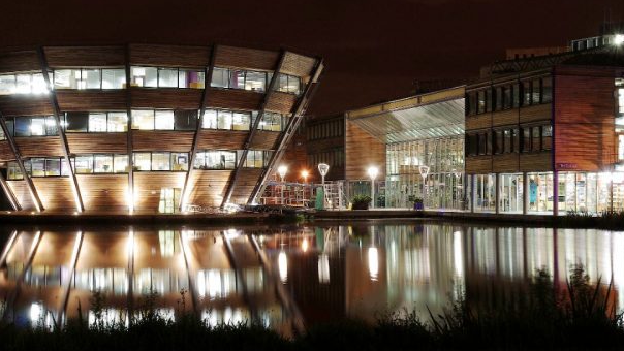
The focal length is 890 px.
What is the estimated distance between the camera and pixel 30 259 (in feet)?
97.3

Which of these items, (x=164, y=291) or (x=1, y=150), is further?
(x=1, y=150)

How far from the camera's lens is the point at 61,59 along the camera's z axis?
54.5 metres

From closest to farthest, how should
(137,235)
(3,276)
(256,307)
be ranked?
(256,307) < (3,276) < (137,235)

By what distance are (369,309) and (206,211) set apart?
4120 centimetres

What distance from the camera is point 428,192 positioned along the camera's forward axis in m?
68.1

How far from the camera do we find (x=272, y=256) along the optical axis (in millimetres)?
29424

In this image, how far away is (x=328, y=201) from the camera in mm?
71512

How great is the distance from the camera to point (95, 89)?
54.7 metres

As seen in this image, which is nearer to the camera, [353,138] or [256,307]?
[256,307]

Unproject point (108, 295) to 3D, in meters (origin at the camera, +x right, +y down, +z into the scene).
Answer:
(-4.45, 2.64, 19.49)

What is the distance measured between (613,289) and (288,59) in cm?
3998

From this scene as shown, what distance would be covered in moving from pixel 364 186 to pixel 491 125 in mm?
19575

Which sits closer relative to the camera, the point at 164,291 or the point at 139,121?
the point at 164,291

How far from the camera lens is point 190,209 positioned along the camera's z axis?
2286 inches

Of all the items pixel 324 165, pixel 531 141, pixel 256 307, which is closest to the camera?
pixel 256 307

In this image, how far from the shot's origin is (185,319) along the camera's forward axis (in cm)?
1184

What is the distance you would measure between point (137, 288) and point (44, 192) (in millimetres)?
40403

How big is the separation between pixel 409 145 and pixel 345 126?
793 cm

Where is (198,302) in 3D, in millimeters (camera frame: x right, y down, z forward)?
(-2309, 2604, 18128)

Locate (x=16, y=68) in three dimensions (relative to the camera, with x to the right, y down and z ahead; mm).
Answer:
(-18712, -6760, 56077)

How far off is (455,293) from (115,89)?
39.4m

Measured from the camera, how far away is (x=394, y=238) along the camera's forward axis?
38450 millimetres
